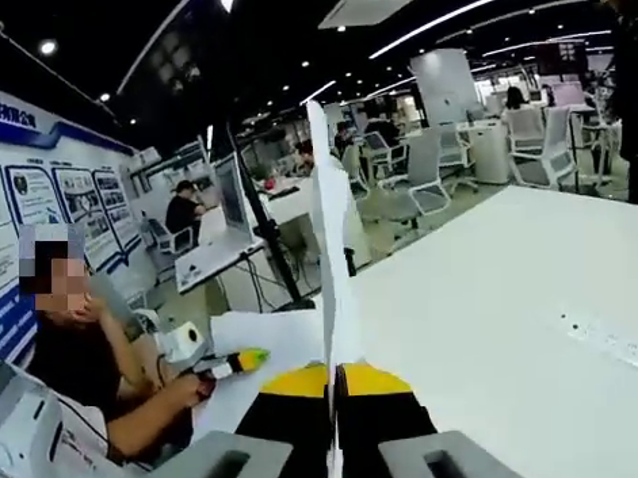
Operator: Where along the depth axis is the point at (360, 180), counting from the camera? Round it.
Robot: 119 in
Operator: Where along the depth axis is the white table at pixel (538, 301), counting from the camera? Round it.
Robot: 15 in
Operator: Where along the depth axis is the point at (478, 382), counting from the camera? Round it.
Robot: 12 in
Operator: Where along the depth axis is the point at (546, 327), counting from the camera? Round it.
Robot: 13 in
